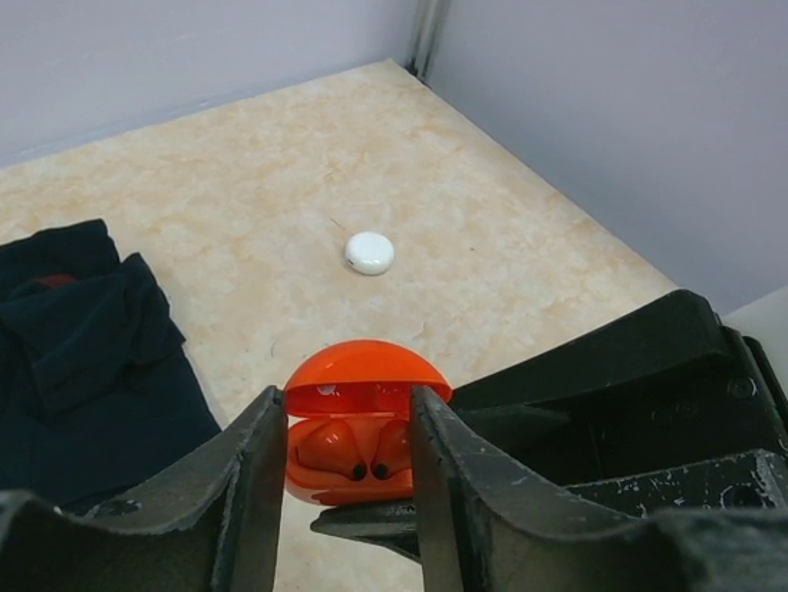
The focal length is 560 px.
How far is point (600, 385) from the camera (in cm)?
16.1
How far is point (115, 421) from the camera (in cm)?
39.0
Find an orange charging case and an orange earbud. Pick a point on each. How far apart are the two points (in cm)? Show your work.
Orange charging case: pixel (349, 391), depth ≈ 15.2 cm
Orange earbud: pixel (327, 449), depth ≈ 14.8 cm
Gap in the image plane ≈ 1.6 cm
Depth gap = 15.2 - 14.8 = 0.4 cm
Straight-line distance = √(gap in the image plane² + depth gap²) = √(1.6² + 0.4²) = 1.6 cm
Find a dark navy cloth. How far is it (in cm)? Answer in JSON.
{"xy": [53, 384], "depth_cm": 36.9}
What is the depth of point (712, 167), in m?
0.582
